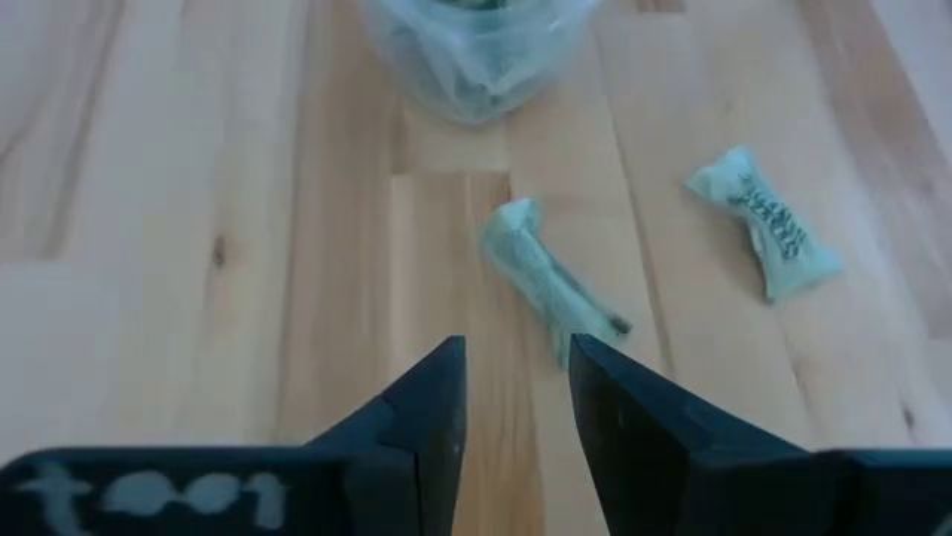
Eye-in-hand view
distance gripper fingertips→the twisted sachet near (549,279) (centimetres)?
About 5.0 cm straight-line.

